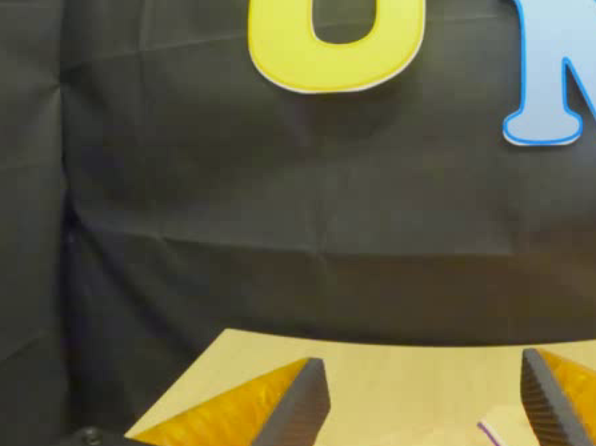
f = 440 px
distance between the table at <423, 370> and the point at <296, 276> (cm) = 28
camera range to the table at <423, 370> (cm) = 62
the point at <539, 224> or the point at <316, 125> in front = point at <539, 224>
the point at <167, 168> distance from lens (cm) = 84
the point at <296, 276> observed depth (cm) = 76
